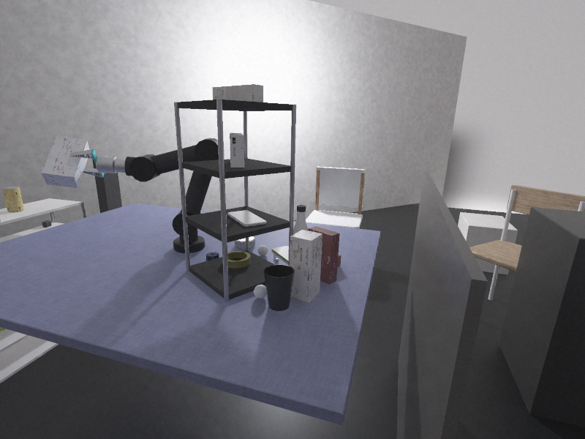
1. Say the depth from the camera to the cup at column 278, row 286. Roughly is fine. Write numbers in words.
eighty-eight centimetres
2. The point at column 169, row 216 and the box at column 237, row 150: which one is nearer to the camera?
the box at column 237, row 150
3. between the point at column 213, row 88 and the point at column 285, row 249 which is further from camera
the point at column 285, row 249
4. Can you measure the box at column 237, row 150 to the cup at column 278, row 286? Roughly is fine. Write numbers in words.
thirty-nine centimetres
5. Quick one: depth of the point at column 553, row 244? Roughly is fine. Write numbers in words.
one hundred forty-two centimetres
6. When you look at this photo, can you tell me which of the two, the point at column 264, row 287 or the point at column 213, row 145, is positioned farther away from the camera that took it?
the point at column 213, row 145
